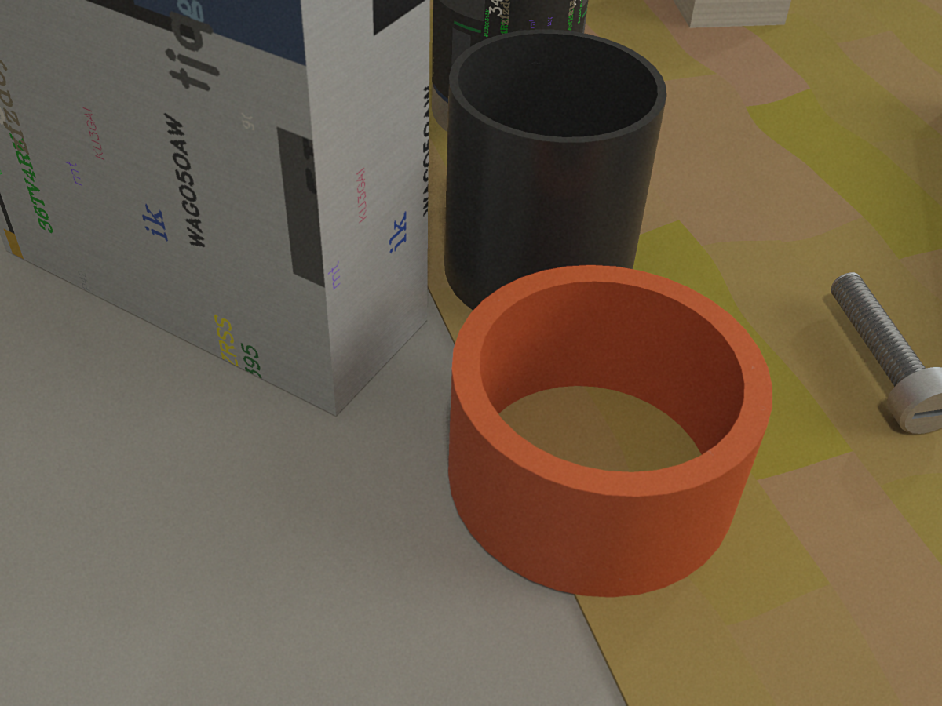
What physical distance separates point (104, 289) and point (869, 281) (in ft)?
0.957

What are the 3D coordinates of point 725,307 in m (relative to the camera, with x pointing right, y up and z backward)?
(0.096, 0.017, -0.385)

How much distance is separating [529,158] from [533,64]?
6.8 centimetres

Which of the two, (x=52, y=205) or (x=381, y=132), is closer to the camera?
(x=381, y=132)

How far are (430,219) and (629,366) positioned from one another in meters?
0.118

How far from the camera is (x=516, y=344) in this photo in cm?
32.6

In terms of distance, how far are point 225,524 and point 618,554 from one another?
119 millimetres

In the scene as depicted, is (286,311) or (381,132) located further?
(286,311)

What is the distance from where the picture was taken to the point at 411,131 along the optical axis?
0.308 m

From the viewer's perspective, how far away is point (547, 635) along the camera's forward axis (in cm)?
28.6

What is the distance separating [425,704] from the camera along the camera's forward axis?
0.887 feet

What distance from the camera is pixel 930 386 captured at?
0.328 metres

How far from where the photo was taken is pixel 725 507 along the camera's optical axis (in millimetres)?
285

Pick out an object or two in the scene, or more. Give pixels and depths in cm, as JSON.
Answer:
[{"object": "bolt", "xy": [893, 357], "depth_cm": 34.8}]

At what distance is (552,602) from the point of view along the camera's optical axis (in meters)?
0.294

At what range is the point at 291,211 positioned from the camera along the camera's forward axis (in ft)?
0.939

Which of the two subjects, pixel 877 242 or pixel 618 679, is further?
pixel 877 242

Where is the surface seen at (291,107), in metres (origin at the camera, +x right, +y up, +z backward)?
(-0.046, 0.063, -0.260)
